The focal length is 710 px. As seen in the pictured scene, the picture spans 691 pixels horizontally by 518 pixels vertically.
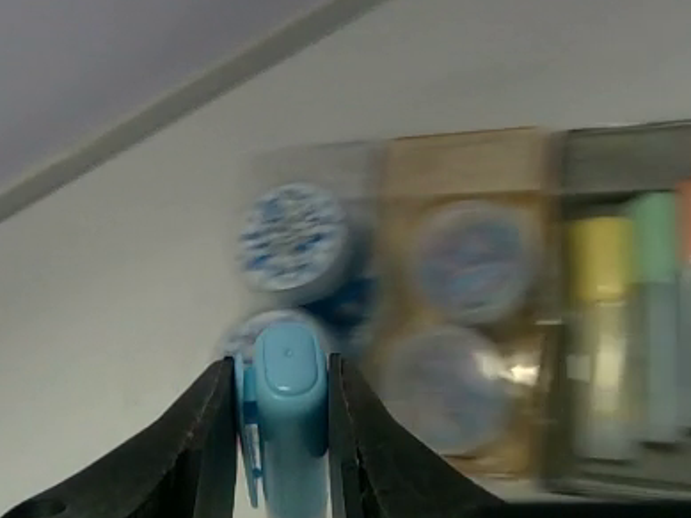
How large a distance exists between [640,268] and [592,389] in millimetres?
60

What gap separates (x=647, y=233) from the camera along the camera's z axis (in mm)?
323

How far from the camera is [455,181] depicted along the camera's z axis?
351 mm

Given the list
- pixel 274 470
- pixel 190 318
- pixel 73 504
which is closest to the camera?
pixel 73 504

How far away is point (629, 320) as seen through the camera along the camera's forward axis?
31.0 cm

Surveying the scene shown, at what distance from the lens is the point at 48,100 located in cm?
52.1

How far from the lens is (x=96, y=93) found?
20.80 inches

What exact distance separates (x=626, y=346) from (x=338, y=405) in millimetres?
224

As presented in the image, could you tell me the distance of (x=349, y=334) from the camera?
0.34 metres

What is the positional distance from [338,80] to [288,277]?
176 millimetres

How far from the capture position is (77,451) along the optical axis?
459 mm

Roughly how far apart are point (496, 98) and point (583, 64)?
0.165 feet

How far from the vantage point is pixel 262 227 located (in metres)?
0.37

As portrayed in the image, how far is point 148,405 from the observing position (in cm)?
44.8

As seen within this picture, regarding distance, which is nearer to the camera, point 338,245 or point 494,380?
point 494,380

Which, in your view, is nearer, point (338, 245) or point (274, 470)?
point (274, 470)

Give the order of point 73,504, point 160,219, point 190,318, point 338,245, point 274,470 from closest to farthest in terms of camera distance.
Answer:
1. point 73,504
2. point 274,470
3. point 338,245
4. point 190,318
5. point 160,219

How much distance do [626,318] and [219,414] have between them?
243 millimetres

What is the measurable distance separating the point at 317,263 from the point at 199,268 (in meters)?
0.14

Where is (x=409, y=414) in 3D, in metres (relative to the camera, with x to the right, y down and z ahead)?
(0.029, 0.071, 0.321)

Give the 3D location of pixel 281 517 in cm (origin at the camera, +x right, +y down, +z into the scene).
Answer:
(-1.4, 5.8, 15.5)

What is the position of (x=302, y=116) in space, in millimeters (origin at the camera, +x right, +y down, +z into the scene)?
(-29, -95, 473)

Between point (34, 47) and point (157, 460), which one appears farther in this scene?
point (34, 47)
